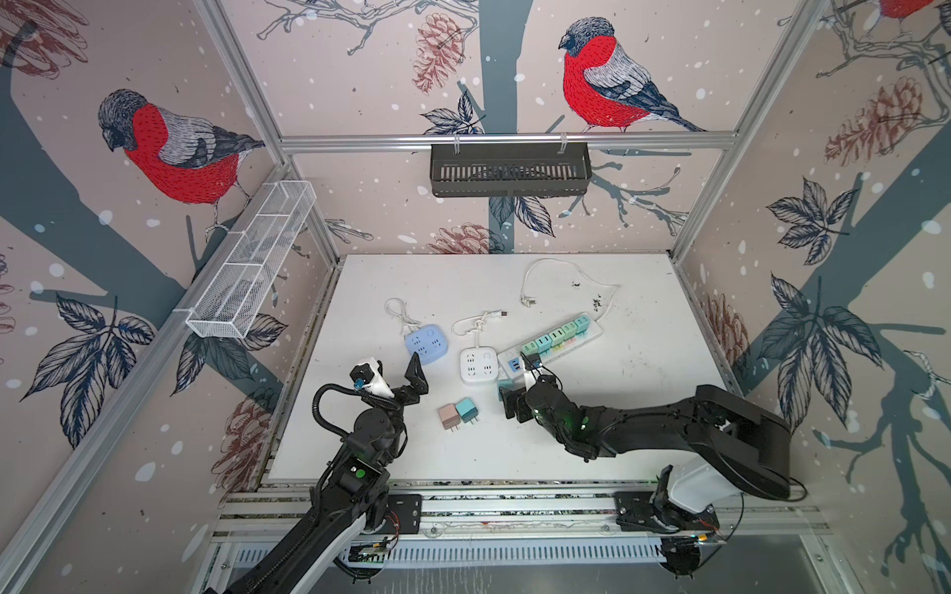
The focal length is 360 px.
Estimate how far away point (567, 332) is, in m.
0.95
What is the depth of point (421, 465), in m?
0.85
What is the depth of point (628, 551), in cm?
70.9
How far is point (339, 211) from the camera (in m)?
1.15
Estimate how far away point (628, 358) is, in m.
0.98
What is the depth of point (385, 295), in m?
1.14
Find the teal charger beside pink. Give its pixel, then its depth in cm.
(467, 411), 86.8 cm
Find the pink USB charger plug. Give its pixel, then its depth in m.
(449, 414), 0.870 m
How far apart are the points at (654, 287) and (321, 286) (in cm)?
109.2
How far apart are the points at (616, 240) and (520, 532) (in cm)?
90.2
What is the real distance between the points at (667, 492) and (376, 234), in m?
1.06
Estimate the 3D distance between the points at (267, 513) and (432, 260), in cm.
79.8
